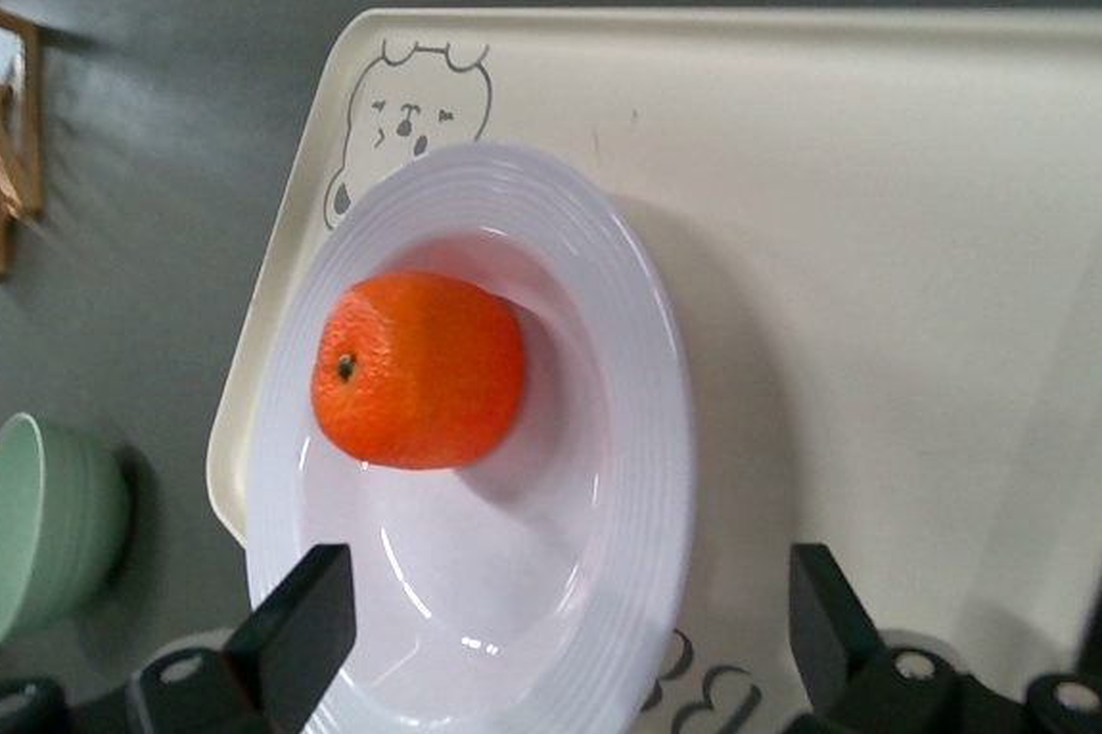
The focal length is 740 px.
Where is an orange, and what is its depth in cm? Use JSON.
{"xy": [418, 367], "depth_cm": 22.9}
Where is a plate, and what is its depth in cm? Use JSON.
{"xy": [520, 573], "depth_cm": 25.7}
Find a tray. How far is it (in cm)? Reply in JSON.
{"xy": [926, 232], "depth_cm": 19.4}
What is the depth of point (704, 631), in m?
0.212
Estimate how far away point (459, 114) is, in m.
0.325
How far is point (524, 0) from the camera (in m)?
0.316
